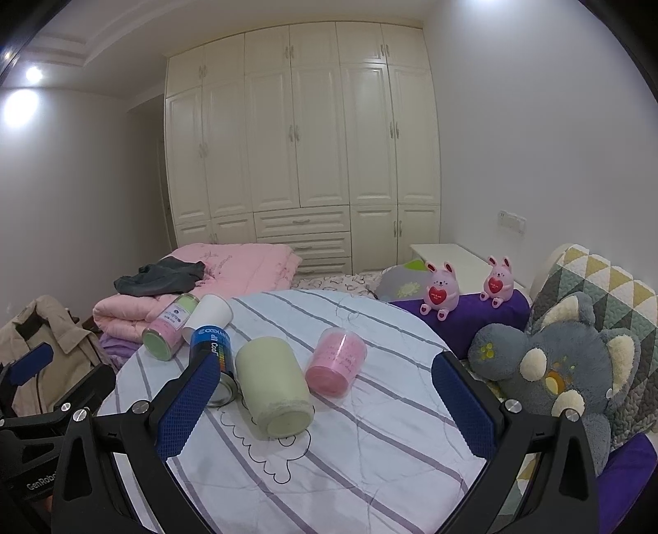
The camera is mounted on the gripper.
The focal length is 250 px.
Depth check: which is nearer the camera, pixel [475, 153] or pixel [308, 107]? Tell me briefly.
Of the two, pixel [475, 153] and pixel [308, 107], the one nearest the camera is pixel [475, 153].
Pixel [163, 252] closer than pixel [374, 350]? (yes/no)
no
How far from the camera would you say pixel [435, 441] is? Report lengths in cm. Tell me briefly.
The camera sees pixel [435, 441] at a depth of 20.7 centimeters.
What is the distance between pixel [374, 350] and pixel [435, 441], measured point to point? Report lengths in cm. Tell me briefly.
The real-world distance between pixel [374, 350] and pixel [435, 441] is approximately 17.4 centimeters.
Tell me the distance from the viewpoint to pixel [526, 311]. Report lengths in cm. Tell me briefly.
Along the camera's viewing axis, pixel [526, 311] is 65.9 centimeters out.
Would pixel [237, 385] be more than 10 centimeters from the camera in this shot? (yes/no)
yes
